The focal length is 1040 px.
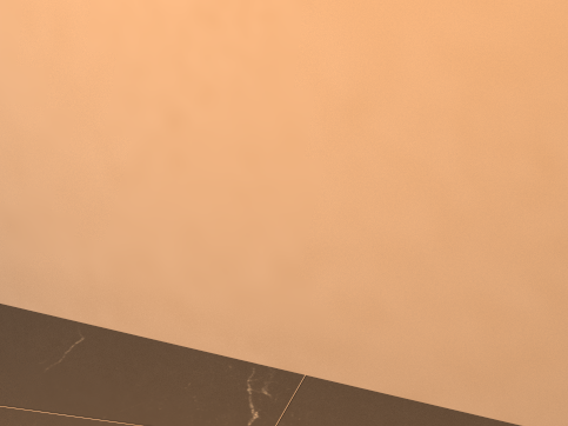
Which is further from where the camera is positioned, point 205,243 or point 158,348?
point 158,348

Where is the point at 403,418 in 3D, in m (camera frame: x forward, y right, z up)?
(2.77, 0.32, -0.55)

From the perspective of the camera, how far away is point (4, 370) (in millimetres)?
3182

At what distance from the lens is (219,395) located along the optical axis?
2.94 metres

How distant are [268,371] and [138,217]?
0.60 m

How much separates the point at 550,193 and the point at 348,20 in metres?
0.62

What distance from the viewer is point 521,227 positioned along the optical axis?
8.11 feet

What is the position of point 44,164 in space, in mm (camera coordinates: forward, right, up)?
(3210, -736, 149)

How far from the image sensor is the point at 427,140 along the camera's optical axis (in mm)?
2510

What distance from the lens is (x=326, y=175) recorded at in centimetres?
270

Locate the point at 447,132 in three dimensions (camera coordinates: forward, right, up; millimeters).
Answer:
(2475, 384, 188)

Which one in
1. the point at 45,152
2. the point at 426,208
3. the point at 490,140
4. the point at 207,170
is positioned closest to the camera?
the point at 490,140

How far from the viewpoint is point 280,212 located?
2.82 m

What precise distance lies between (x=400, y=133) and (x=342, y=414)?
0.79 m

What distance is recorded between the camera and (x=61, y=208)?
10.7ft

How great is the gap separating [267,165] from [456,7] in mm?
690

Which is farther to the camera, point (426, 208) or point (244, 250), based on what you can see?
point (244, 250)

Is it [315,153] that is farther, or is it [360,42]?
[315,153]

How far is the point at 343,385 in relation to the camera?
2939 mm

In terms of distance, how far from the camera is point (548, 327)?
254cm

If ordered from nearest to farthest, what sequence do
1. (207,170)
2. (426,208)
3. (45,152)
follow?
1. (426,208)
2. (207,170)
3. (45,152)

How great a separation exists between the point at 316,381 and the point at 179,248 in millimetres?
560

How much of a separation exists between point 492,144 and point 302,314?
2.59ft
